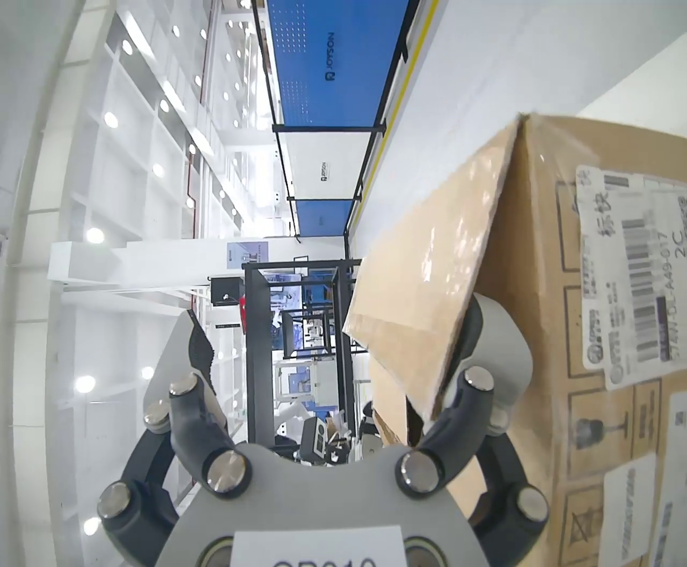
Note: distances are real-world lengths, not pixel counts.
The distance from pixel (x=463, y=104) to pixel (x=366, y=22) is 3.4 feet.
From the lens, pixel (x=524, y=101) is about 3.1 feet away.
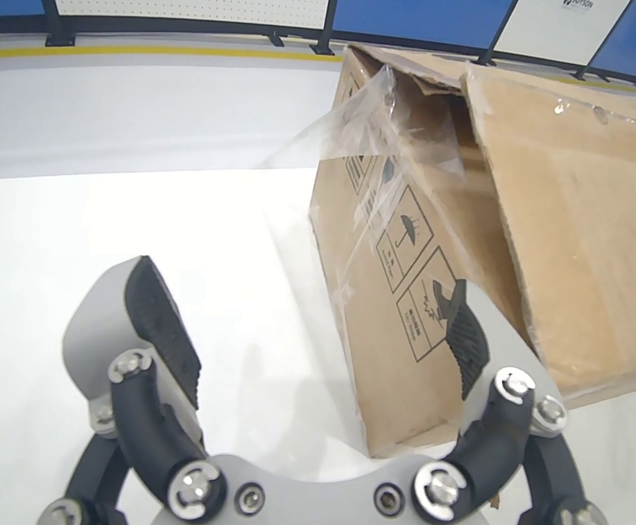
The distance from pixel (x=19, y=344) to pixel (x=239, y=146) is 4.2 feet.
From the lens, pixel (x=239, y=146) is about 4.5 feet away.
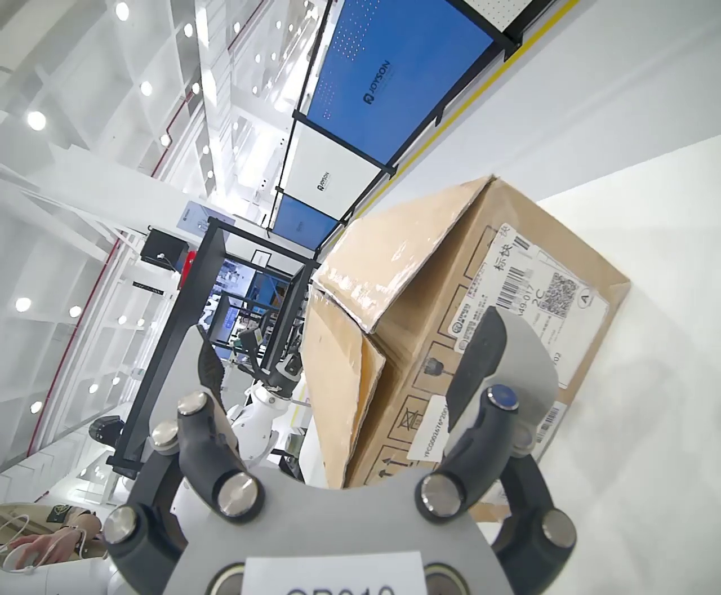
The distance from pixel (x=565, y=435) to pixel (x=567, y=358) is 0.2 feet.
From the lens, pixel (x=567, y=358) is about 0.7 feet away.
